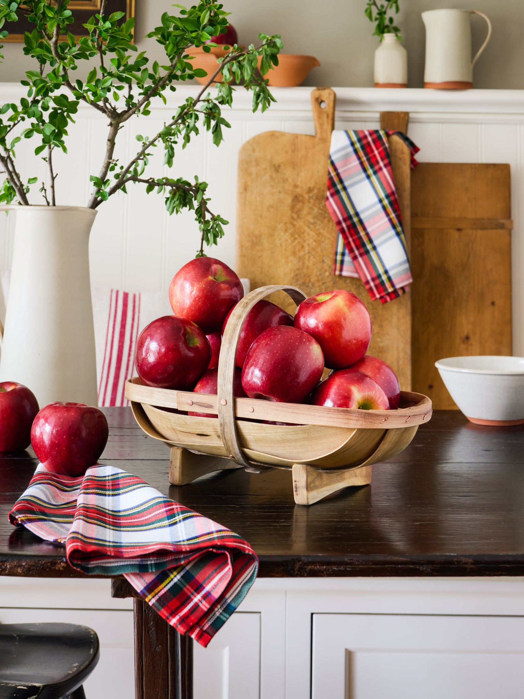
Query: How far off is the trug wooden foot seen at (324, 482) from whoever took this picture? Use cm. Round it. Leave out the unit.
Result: 97
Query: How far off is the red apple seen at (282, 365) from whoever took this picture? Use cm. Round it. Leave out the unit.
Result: 95
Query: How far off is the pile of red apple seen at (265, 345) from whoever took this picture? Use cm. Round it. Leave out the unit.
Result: 96
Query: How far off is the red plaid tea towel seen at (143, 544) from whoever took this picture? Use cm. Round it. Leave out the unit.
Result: 82
